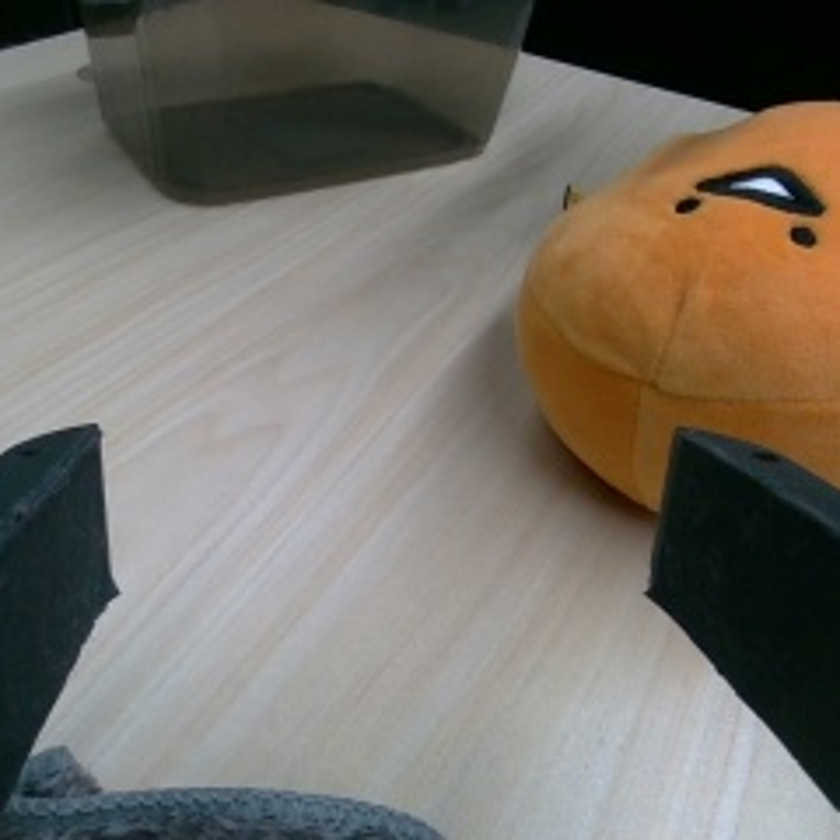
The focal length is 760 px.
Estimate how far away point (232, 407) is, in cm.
25.9
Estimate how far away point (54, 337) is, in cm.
28.1
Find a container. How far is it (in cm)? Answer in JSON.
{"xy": [271, 96], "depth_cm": 33.7}
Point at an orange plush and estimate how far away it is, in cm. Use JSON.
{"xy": [782, 288], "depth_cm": 16.9}
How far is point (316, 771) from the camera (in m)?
0.17
